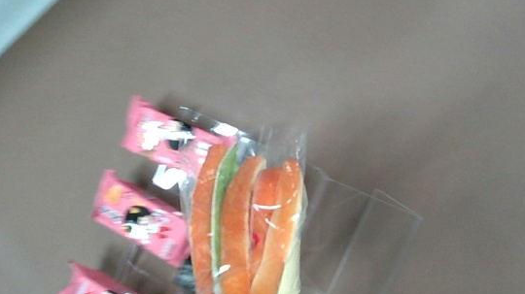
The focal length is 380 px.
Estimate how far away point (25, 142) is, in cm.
46.4
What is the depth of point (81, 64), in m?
0.450
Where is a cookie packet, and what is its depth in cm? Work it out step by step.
Pixel: (143, 219)
Opposite edges: (131, 239), (155, 198)
Apparent size = √((155 − 131)² + (239 − 198)²) = 48 px
Physical size ≈ 5.0 cm
Distance = focal length × physical size / apparent size = 380 × 5.0 / 48 = 39.6 cm
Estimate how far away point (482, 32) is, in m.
0.404
